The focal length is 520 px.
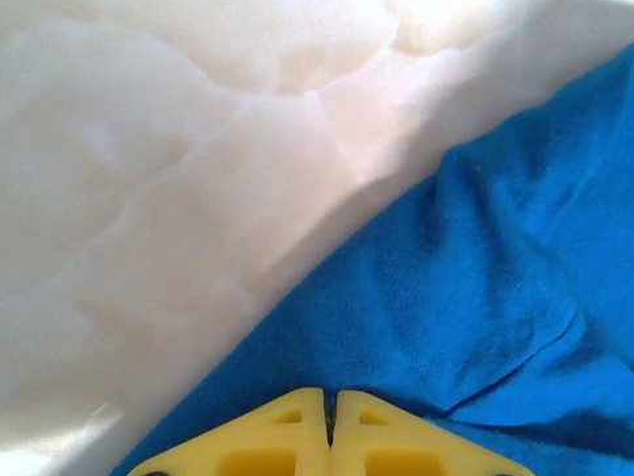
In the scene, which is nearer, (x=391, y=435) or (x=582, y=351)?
(x=391, y=435)

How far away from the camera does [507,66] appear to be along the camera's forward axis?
0.104m

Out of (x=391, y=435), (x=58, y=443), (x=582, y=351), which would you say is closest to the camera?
(x=391, y=435)

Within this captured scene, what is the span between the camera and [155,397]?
0.099 m

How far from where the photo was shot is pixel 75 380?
93 millimetres

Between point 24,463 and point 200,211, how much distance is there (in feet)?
0.183

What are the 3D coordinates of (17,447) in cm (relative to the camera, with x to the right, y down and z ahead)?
(-5.3, 3.7, 9.3)

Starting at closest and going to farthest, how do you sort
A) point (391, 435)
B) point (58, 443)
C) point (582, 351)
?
point (391, 435)
point (58, 443)
point (582, 351)

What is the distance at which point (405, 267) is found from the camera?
10.0 cm

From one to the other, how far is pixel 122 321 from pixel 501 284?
0.074 metres

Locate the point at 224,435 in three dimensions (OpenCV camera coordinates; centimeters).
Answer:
(-1.3, 2.8, 7.5)

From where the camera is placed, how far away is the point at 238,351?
9.9 centimetres

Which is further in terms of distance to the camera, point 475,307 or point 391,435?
point 475,307

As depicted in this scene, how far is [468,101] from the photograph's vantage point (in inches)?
4.07

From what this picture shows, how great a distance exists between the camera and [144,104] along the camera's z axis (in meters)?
0.086

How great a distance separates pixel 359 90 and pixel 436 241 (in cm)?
3.2

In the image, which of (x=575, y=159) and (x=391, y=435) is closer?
(x=391, y=435)

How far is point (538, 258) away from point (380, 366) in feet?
0.131

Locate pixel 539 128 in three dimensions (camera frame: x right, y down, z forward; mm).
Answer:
(45, -22, 102)

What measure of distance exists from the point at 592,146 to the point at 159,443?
103 mm

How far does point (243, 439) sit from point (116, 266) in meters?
0.038

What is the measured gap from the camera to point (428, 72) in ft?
0.326

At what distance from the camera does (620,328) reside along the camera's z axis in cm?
12.5
